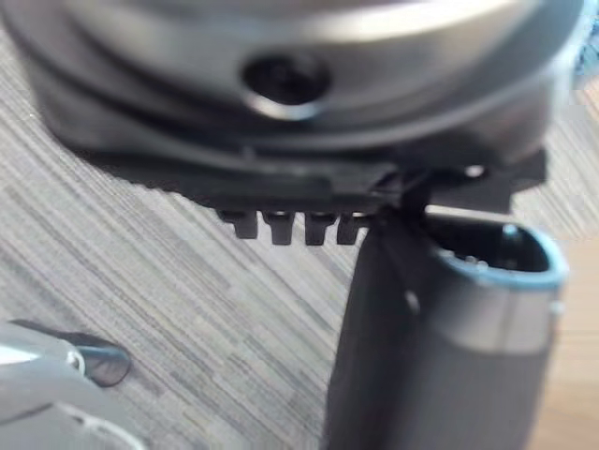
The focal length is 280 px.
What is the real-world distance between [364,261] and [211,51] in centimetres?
4.7

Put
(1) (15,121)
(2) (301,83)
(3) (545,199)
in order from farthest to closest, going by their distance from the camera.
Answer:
1. (3) (545,199)
2. (1) (15,121)
3. (2) (301,83)

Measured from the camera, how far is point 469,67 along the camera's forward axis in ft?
0.138

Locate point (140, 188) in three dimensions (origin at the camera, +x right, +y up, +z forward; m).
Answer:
(-0.331, 0.099, 0.540)

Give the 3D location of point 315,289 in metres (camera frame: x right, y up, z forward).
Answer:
(0.010, -0.118, 0.674)

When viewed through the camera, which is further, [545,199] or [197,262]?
[545,199]

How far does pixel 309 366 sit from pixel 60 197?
22.96 inches

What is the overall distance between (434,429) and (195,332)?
1.890ft

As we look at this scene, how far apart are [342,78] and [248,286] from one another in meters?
0.591

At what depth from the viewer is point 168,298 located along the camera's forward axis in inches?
20.90

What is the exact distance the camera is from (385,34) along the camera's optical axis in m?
0.039

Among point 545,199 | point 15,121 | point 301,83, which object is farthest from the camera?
point 545,199

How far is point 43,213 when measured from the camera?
467mm

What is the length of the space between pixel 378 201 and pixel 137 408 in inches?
23.90

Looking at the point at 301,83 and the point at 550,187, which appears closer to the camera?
the point at 301,83

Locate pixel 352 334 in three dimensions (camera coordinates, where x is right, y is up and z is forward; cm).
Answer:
(0.9, -2.0, 6.0)

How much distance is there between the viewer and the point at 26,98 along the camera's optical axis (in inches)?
18.78

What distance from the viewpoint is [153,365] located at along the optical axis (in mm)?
504

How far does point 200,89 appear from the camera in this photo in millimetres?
44

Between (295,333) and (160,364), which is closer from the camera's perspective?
(160,364)

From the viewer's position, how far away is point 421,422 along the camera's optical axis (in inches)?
1.75

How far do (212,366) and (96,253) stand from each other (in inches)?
11.64

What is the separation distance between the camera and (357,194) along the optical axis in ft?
0.207
